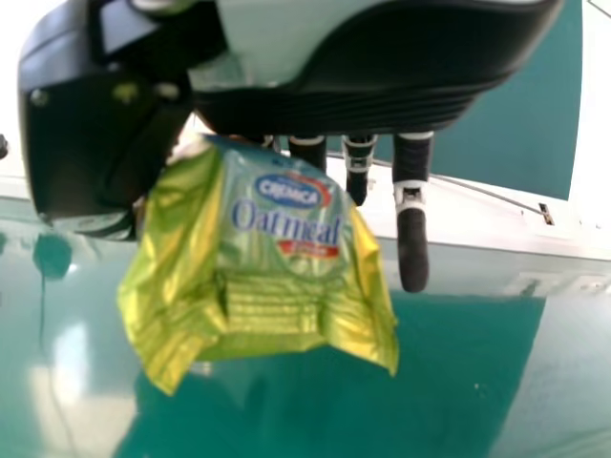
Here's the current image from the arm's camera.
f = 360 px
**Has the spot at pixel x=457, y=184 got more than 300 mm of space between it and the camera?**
Yes

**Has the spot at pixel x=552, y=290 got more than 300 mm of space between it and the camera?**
Yes

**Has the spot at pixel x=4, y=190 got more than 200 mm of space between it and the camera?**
Yes

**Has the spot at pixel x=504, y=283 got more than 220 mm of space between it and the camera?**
Yes

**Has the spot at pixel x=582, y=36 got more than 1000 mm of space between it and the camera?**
No

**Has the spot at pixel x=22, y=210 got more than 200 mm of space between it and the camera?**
Yes

